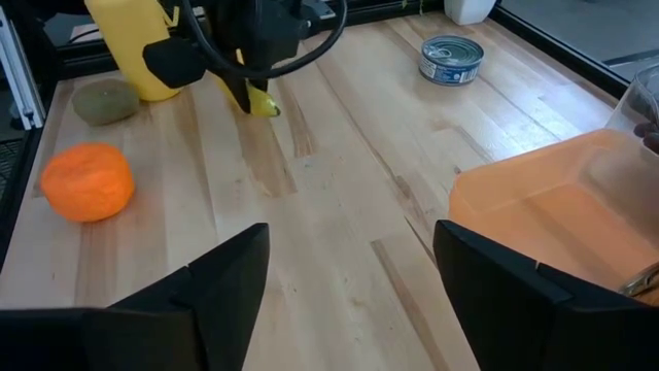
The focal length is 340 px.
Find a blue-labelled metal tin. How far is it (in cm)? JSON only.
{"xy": [451, 55], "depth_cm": 46.7}
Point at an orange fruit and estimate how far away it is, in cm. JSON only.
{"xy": [88, 186], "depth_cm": 29.2}
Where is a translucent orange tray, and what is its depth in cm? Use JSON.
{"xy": [561, 201], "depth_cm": 33.5}
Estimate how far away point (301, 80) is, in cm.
48.4
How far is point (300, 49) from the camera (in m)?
0.54
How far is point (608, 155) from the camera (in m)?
0.32
